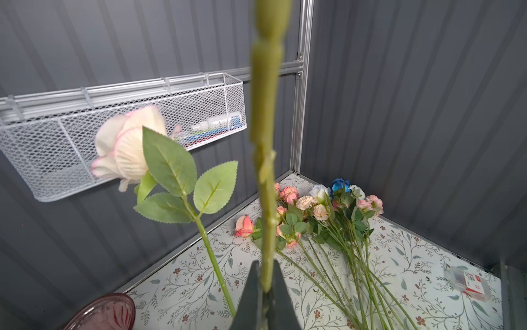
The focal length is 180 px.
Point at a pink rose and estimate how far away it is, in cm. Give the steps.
Position in the image: (244, 229)
Edges: (244, 216), (244, 236)
Size in the image = 236 - 216 = 20 px
Real size ≈ 6.3 cm
Depth = focal length · real size / size in the image = 180 · 6.3 / 20 = 56.7 cm
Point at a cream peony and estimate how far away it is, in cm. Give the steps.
Position in the image: (121, 162)
Edges: (107, 178), (146, 106)
Size in the image = √((146 - 107)² + (178 - 106)²) = 82 px
Real size ≈ 7.6 cm
Depth = focal length · real size / size in the image = 180 · 7.6 / 82 = 16.7 cm
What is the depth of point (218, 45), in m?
0.486
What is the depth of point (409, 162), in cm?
60.4
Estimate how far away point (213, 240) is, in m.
0.620
